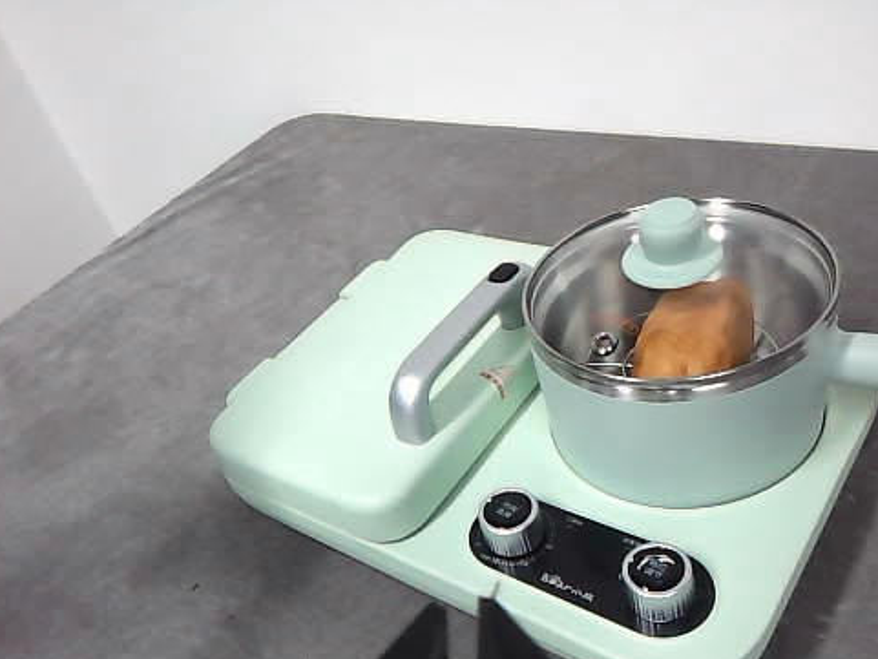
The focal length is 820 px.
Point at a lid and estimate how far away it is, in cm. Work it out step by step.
Position in the image: (678, 271)
Opposite edges: (524, 299), (835, 299)
Span in the image = 835 - 524 = 311 px
Actual span: about 15.3 cm
Distance from the camera = focal length * actual span / span in the image = 820 * 15.3 / 311 = 40.3 cm
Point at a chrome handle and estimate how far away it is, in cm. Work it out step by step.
Position in the image: (440, 353)
Opposite edges: (393, 427), (527, 265)
Span in the image = sqrt((527 - 393)^2 + (427 - 265)^2) = 210 px
Actual span: about 13.0 cm
Distance from the camera = focal length * actual span / span in the image = 820 * 13.0 / 210 = 50.8 cm
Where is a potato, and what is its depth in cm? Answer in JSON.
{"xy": [696, 331], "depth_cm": 40.8}
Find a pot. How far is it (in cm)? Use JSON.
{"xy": [692, 424], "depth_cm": 38.9}
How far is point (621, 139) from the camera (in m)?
0.850
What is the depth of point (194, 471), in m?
0.634
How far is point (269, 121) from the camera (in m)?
1.166
